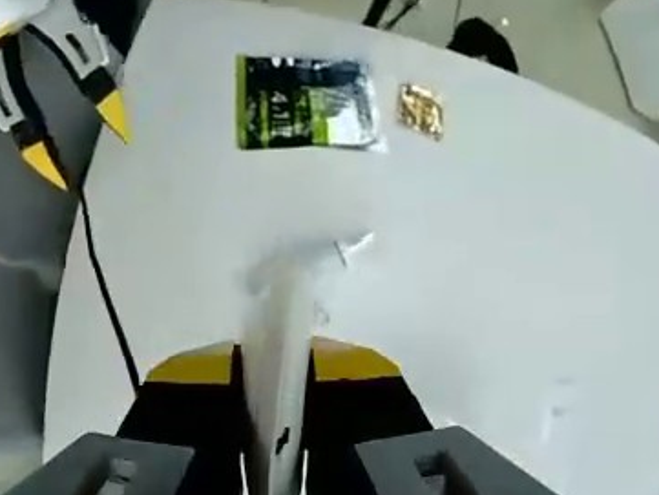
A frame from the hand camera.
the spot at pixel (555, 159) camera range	489 millimeters
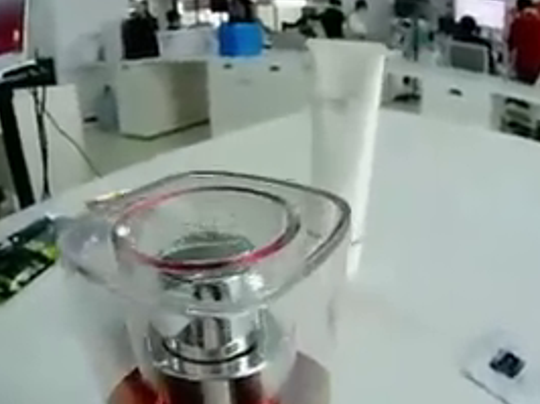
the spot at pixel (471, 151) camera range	747 millimeters
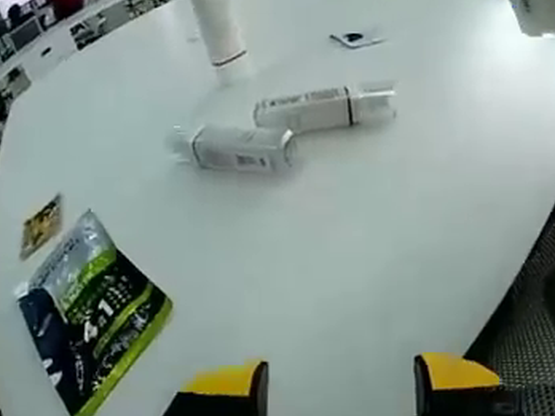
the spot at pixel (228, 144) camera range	261 millimeters
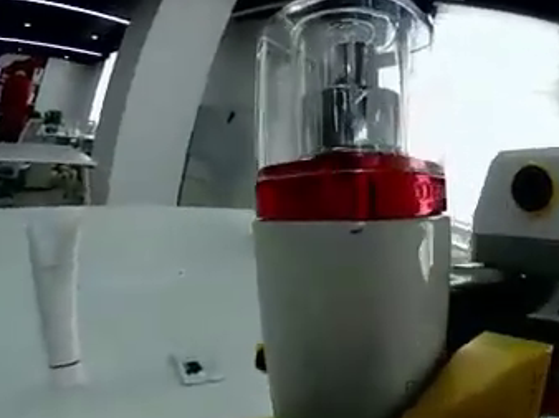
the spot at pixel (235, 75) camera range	3521 millimeters
